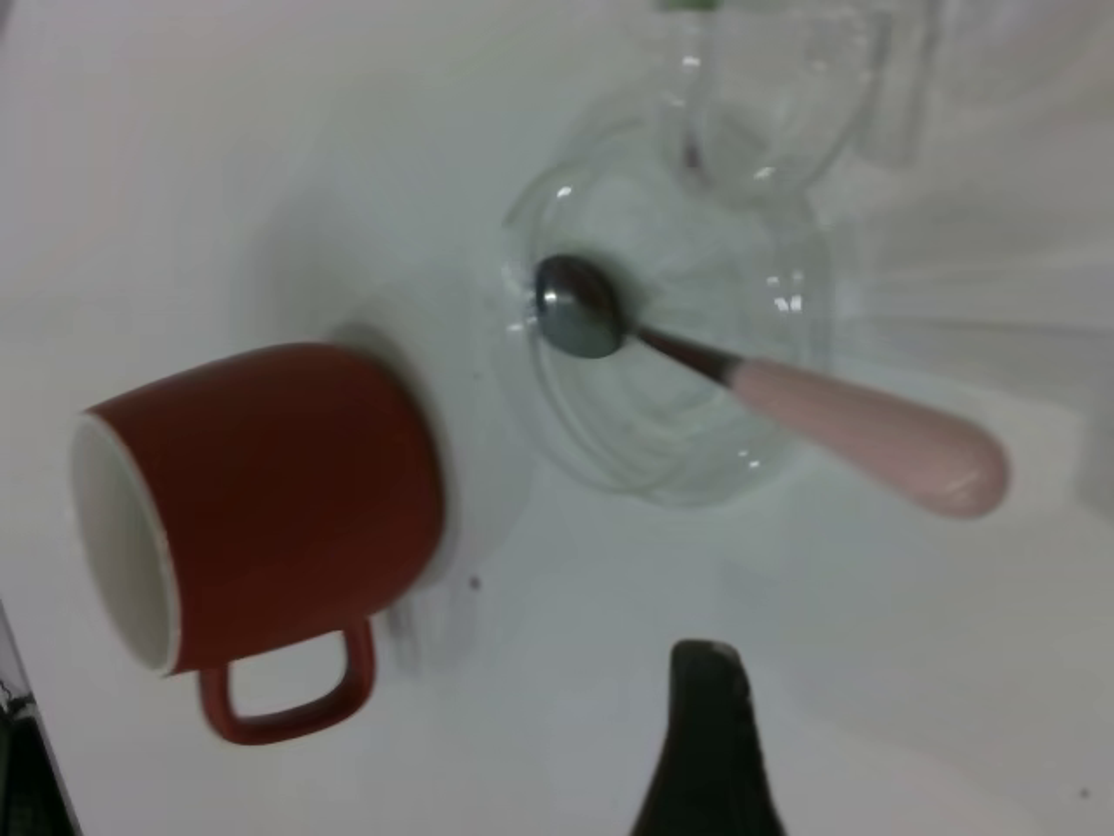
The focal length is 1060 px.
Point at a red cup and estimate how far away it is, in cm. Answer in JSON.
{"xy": [261, 497], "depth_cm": 29.2}
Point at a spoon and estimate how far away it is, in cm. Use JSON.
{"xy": [923, 451], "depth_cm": 15.1}
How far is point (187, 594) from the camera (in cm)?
27.9
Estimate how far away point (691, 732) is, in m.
0.102
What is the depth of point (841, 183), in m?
0.209
